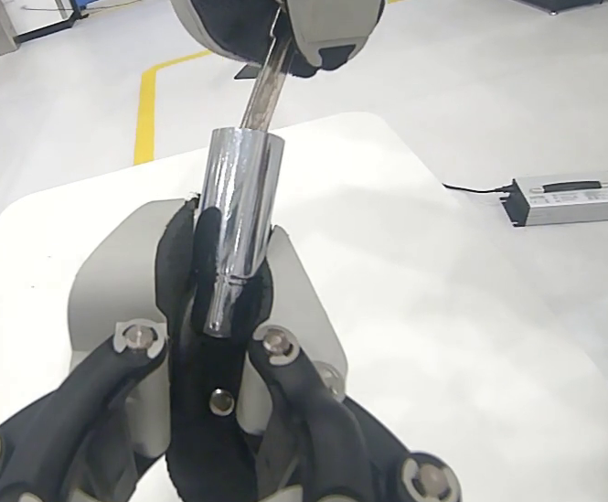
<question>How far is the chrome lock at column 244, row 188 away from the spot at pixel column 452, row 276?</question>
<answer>Approximately 36.7 cm.</answer>
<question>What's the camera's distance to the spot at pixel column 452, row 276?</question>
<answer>Around 44.2 cm.</answer>
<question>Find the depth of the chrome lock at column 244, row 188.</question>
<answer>The camera is 10.7 cm from the chrome lock at column 244, row 188.</answer>
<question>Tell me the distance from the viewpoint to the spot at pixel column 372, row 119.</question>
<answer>Approximately 65.9 cm.</answer>
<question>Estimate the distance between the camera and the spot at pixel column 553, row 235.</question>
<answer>136.8 cm, roughly.</answer>
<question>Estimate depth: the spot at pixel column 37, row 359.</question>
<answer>Looks like 38.2 cm.</answer>
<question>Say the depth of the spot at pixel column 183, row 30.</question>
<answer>It's 327.4 cm away.</answer>
